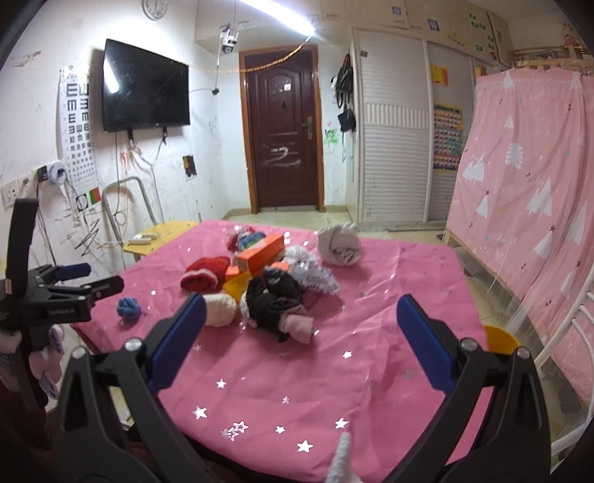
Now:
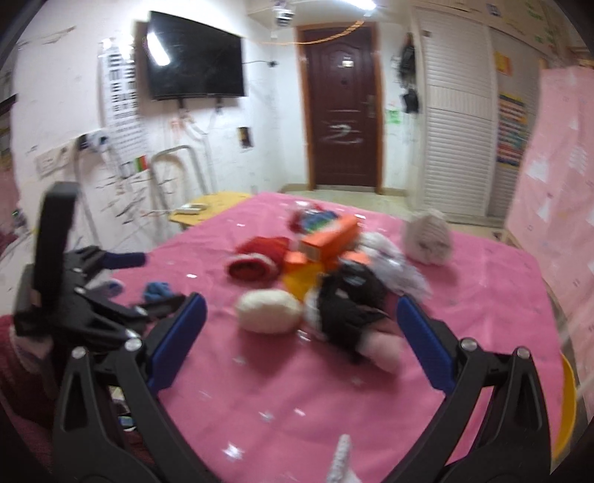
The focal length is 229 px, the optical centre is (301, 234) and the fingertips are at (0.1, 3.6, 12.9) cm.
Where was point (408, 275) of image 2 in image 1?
[318, 274]
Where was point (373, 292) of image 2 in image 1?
[288, 288]
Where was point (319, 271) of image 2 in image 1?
[249, 277]
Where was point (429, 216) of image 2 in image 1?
[337, 228]
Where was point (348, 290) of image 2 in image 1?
[268, 288]
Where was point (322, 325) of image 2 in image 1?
[249, 313]
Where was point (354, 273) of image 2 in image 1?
[271, 276]
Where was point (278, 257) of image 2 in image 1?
[220, 272]
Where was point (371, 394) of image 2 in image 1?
[295, 361]
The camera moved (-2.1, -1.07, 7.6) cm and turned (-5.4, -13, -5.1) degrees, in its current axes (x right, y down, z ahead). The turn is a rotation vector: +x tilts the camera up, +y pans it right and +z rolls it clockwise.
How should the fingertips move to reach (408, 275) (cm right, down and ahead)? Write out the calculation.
In image 1: (318, 274)
Lens distortion: too large to triangulate
Estimated depth ≈ 19.3 cm
Right of the camera ≈ 10.0 cm
Down from the camera ≈ 3.8 cm
Offset = (right, down, depth) - fingertips = (10.0, 3.8, 19.3) - (0.1, 3.6, 12.9) = (9.9, 0.2, 6.4) cm
Between the fingers? no
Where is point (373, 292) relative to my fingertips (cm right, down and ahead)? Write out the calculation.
In image 1: (288, 288)
Lens distortion: too large to triangulate
Estimated depth ≈ 18.0 cm
Right of the camera ≈ 6.0 cm
Down from the camera ≈ 4.9 cm
Offset = (right, down, depth) - fingertips = (6.0, 4.9, 18.0) - (0.1, 3.6, 12.9) = (5.9, 1.3, 5.1) cm
Between the fingers? no
